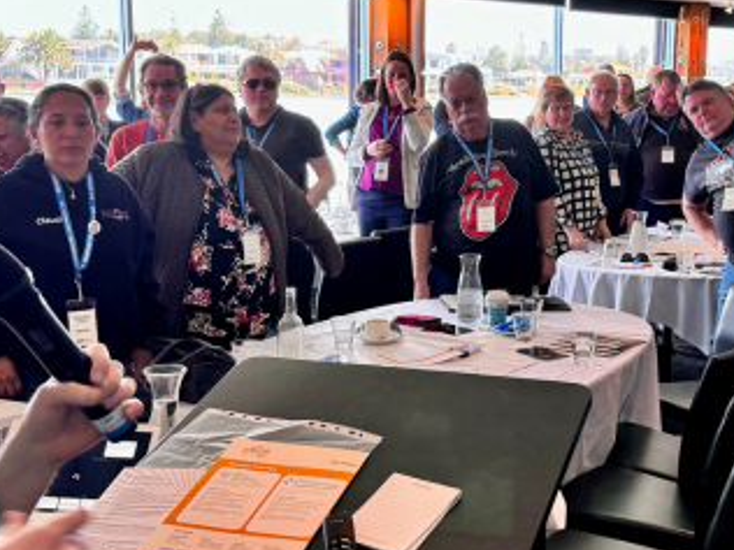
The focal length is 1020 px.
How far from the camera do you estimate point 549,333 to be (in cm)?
341

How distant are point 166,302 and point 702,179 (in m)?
2.53

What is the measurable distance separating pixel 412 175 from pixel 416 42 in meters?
4.44

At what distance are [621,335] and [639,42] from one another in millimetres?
12400

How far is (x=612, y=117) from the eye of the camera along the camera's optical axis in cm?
740

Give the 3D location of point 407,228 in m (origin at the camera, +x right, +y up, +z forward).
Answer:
(0.24, 0.26, 5.83)

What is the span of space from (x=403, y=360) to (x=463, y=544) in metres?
1.89

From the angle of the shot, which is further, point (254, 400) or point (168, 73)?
point (168, 73)

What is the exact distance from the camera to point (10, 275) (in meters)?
1.24

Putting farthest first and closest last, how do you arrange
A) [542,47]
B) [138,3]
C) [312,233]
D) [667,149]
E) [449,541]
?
1. [542,47]
2. [138,3]
3. [667,149]
4. [312,233]
5. [449,541]

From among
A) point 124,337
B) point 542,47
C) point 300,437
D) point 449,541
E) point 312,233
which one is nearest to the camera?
point 449,541

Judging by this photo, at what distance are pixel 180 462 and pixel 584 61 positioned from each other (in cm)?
1353

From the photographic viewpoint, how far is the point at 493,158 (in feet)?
13.4

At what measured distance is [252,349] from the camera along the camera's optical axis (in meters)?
3.08

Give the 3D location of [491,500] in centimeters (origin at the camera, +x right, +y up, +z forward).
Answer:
(15, -27, 122)

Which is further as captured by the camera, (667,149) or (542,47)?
(542,47)

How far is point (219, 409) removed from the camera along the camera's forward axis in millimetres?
1539

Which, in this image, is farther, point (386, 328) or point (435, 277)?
point (435, 277)

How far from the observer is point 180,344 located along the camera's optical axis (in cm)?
291

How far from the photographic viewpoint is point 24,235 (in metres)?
3.04

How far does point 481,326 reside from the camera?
348cm

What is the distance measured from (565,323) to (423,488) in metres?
2.42

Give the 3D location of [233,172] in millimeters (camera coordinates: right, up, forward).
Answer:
(-452, 351, 3604)
